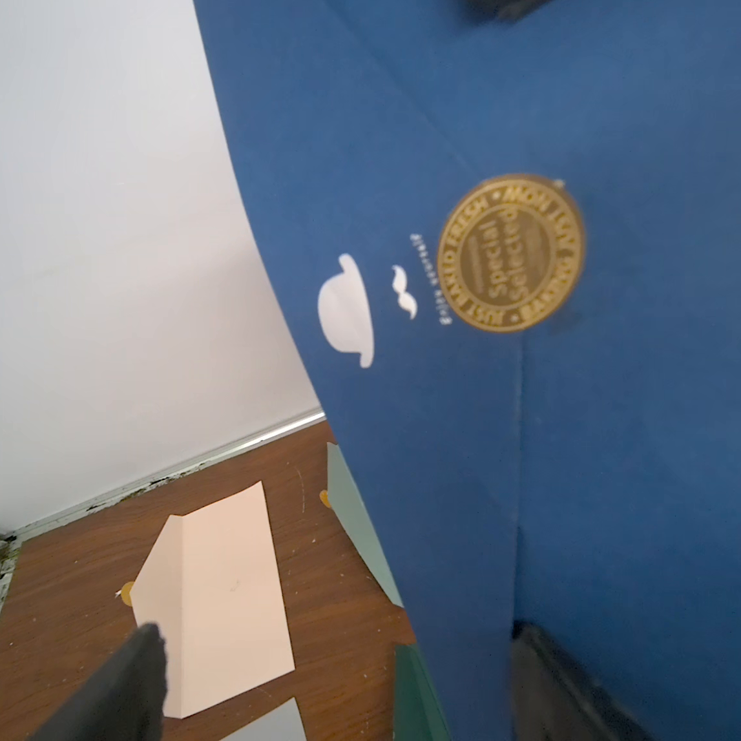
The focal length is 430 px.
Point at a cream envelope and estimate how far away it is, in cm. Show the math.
Position in the image: (206, 588)
Edges: (188, 515), (240, 692)
Apparent size = √((240 − 188)² + (692 − 515)²) = 184 px
Physical size ≈ 20.2 cm
Distance from the camera = focal length × physical size ÷ apparent size = 430 × 20.2 ÷ 184 = 47.2 cm
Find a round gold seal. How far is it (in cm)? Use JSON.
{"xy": [511, 236], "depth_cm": 7.4}
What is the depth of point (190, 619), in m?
0.45
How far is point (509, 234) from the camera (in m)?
0.07
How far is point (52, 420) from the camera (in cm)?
54.0
